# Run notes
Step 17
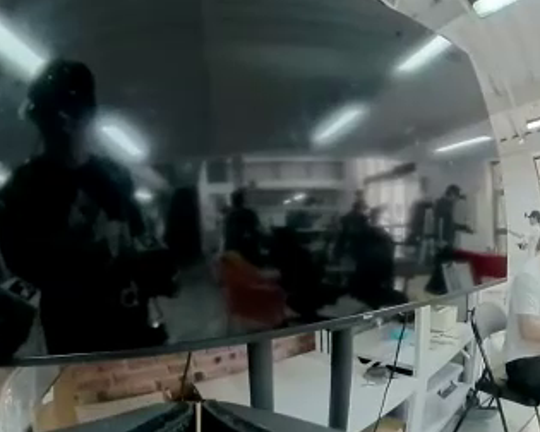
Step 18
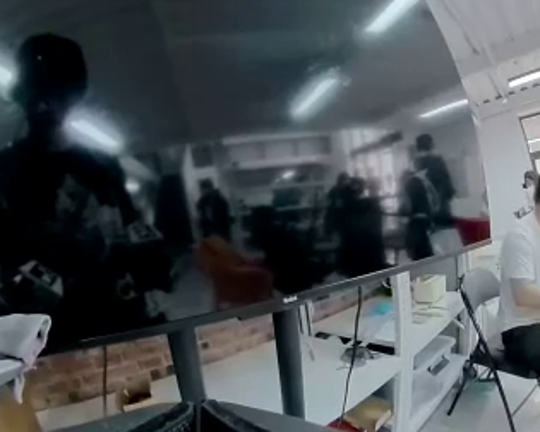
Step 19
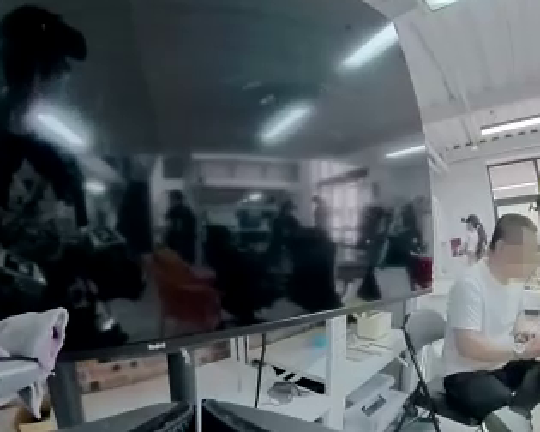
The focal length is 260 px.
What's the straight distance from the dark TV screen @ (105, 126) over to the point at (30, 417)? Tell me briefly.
76.9 cm
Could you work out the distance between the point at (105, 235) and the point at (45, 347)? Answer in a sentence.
That's roughly 13.7 cm.
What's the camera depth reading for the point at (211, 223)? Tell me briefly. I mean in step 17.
Roughly 35.5 cm.
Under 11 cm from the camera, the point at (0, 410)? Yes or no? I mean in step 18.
No
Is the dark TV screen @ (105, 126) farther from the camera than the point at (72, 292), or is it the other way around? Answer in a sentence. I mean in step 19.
The more distant is the dark TV screen @ (105, 126).
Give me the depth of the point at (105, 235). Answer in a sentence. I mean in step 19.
It's about 24.9 cm away.
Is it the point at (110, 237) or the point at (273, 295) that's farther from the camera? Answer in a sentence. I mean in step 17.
The point at (273, 295) sits farther back.
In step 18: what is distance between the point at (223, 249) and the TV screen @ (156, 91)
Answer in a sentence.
My estimate is 22.9 cm.
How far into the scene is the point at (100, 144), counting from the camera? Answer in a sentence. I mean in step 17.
It's 30.6 cm away.
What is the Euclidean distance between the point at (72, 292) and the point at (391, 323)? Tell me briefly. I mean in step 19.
Roughly 201.8 cm.
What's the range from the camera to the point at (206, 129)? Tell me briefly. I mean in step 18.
About 34.0 cm.
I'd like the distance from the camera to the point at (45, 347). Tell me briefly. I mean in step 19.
Estimated at 15.4 cm.
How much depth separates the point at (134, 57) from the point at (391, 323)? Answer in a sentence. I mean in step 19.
It's 148.0 cm farther away.
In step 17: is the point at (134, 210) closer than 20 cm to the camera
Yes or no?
No
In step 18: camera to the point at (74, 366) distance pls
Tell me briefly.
Roughly 74.8 cm from the viewpoint.
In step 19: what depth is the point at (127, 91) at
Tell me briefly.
28.2 cm or so.
